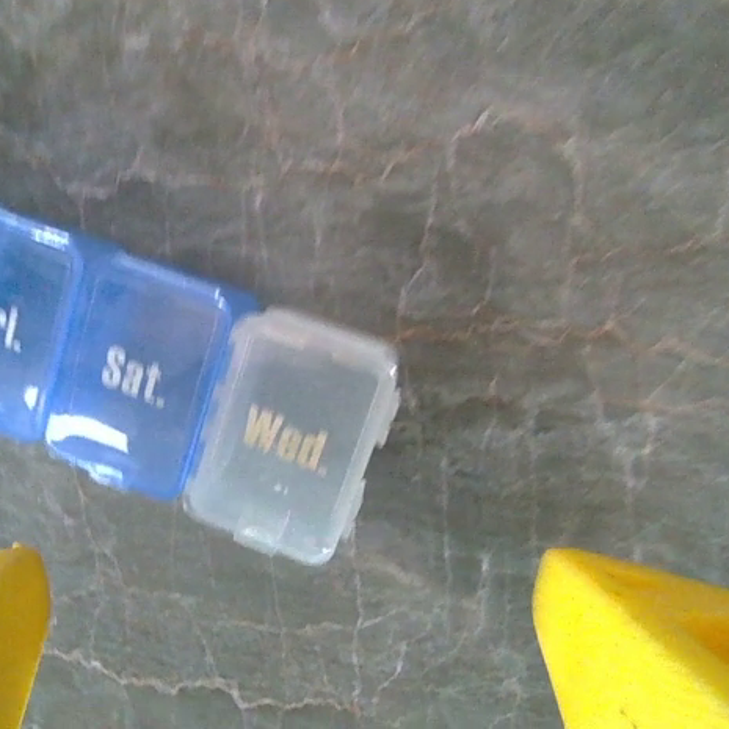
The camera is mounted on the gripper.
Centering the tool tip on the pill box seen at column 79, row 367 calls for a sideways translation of 0.038 meters to the left.
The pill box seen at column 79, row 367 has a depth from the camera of 0.110 meters.
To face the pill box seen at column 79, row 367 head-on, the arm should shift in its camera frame up.
